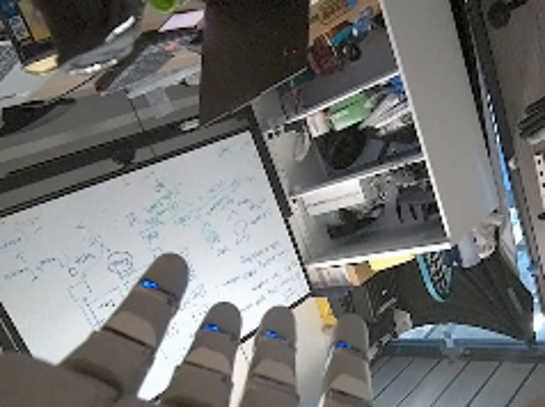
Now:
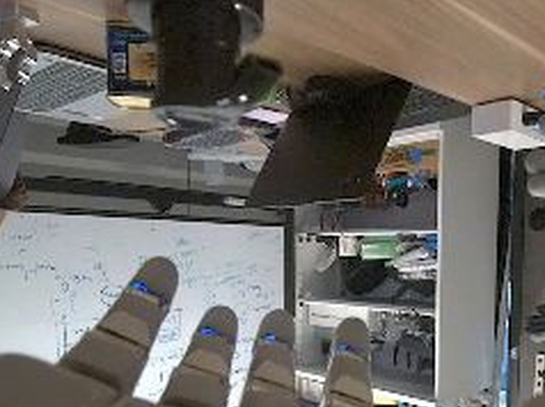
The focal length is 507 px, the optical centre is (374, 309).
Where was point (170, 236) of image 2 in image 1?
[146, 185]
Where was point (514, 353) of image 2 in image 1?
[512, 164]
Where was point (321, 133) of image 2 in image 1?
[243, 16]
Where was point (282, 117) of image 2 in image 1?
[199, 16]
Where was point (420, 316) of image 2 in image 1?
[410, 165]
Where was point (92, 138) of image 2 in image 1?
[30, 117]
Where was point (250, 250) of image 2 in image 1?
[226, 167]
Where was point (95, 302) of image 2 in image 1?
[107, 275]
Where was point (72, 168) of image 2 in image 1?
[25, 156]
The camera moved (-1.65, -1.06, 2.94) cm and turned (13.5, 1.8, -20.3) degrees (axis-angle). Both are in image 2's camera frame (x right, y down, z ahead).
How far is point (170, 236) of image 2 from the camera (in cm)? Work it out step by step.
Same point in image 1: (146, 185)
Lens distortion: small, but non-square pixels can throw off triangulation
Depth by eye ≈ 187.8 cm
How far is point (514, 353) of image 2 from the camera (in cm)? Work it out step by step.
Same point in image 1: (512, 164)
Lens distortion: small, but non-square pixels can throw off triangulation
Depth by eye ≈ 214.1 cm
